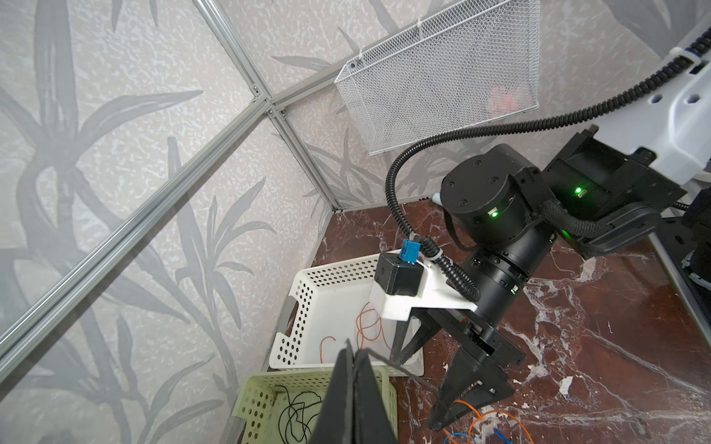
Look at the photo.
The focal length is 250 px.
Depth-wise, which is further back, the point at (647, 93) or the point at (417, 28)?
The point at (417, 28), by depth.

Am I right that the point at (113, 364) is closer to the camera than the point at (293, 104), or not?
Yes.

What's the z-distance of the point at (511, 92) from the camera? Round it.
The depth is 46 centimeters.

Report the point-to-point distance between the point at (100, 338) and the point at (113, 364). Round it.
Just about 4 centimeters.

